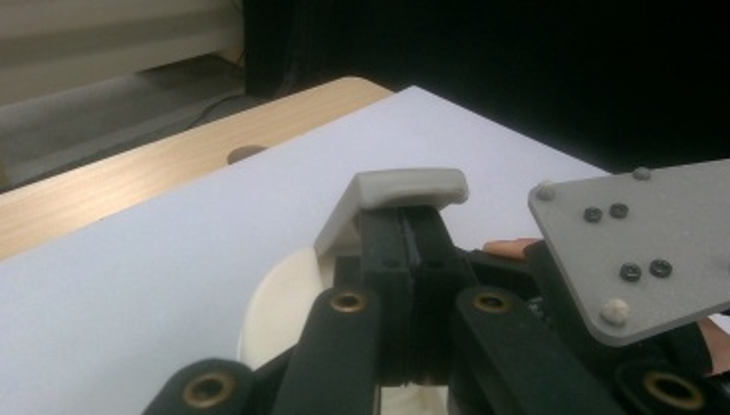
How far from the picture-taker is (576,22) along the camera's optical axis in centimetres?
77.5

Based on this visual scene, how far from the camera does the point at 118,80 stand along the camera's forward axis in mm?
1792

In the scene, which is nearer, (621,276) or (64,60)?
(621,276)

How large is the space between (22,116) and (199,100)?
615 millimetres

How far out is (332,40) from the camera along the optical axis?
1270mm

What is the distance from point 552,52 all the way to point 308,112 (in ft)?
1.818

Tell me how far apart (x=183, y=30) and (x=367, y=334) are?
5.431 ft

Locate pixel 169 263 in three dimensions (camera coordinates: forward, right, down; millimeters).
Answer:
(289, -133, 38)

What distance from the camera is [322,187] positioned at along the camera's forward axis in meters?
0.375

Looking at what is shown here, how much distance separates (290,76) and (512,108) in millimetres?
844

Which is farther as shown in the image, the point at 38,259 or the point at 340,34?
the point at 340,34

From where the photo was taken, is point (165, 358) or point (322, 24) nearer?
point (165, 358)

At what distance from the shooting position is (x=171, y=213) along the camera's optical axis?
1.067ft

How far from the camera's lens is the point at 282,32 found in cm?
141.5

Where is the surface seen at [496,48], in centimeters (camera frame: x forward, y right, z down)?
(90.3, 27.4, -33.1)

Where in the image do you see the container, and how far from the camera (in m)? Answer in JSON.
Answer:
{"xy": [280, 296], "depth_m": 0.126}

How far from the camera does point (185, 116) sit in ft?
5.457

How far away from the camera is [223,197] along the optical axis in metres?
0.348
